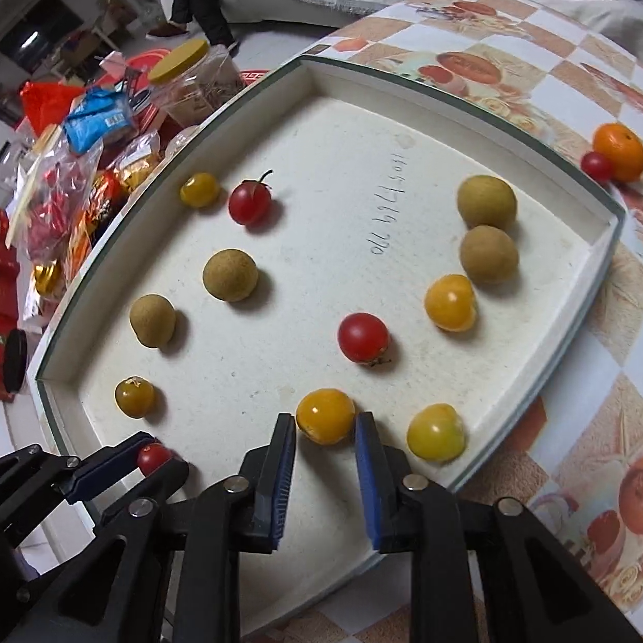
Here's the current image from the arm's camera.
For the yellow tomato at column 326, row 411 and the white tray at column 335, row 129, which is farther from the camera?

the white tray

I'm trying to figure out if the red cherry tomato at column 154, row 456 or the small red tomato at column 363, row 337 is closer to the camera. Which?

the small red tomato

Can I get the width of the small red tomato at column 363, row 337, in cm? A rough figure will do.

2 centimetres

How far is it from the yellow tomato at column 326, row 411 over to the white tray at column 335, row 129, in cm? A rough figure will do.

16 centimetres

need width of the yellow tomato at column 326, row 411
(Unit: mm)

22 millimetres

